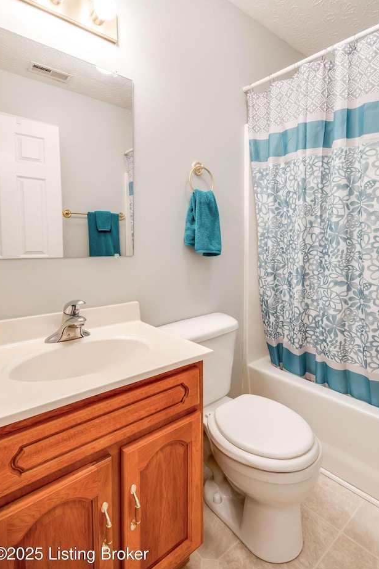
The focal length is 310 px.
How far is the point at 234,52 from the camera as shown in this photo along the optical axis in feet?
5.60

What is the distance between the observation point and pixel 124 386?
84cm

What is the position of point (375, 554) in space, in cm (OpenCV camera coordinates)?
(70, 101, 117)

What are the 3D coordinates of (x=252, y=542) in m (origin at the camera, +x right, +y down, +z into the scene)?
(0.24, 0.99, 1.20)

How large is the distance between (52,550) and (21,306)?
0.73m

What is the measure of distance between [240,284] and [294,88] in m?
1.07

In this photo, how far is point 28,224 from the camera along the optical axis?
1117mm

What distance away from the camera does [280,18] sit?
1.77 m

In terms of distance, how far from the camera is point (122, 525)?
85cm

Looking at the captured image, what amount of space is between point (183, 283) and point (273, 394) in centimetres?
84

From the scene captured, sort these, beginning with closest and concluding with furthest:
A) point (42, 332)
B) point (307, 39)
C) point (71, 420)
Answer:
point (71, 420) < point (42, 332) < point (307, 39)

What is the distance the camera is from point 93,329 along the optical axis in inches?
49.5

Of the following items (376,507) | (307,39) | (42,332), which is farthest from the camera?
(307,39)

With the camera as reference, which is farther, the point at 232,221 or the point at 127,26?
the point at 232,221

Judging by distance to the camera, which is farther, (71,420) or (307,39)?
(307,39)

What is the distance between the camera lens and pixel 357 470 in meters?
1.47

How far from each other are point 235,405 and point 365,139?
1301 mm

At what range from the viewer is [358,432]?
4.76 feet

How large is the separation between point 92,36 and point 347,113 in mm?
1141

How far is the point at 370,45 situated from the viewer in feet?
4.38

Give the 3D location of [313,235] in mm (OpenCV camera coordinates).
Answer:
(645, -257, 1630)

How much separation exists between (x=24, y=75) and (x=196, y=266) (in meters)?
1.04

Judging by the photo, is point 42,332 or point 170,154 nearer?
point 42,332
